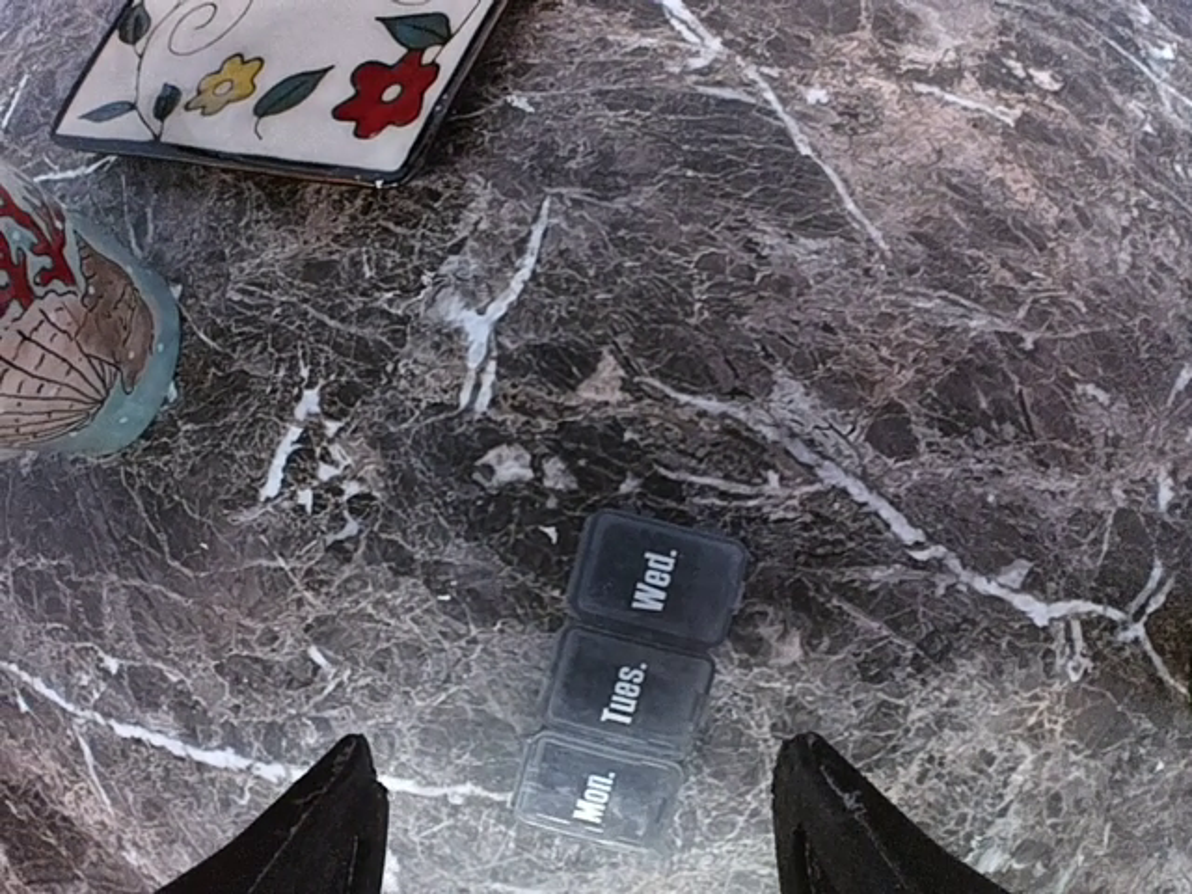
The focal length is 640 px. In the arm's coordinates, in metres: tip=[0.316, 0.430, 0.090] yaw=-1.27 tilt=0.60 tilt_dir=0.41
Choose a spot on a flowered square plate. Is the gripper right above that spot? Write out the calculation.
Flowered square plate: pixel (308, 88)
Going straight down, the gripper lands at: (599, 698)
Gap right in the picture ≈ -0.102 m
Gap up in the picture ≈ 0.196 m
Picture right, in the arm's axes = (cos(yaw), sin(yaw)) = (cos(-1.27), sin(-1.27)) = (0.296, -0.955)
Picture up, in the arm's axes = (-sin(yaw), cos(yaw)) = (0.955, 0.296)
Move = gap right * picture right + gap up * picture up = -0.102 * (0.296, -0.955) + 0.196 * (0.955, 0.296) = (0.157, 0.155) m
Goal = tip + move = (0.316, 0.430) + (0.157, 0.155) = (0.473, 0.585) m
Distance to move = sqrt(0.157^2 + 0.155^2) = 0.221 m
Lined up (within 0.02 m)? 0.221 >= 0.02, so no
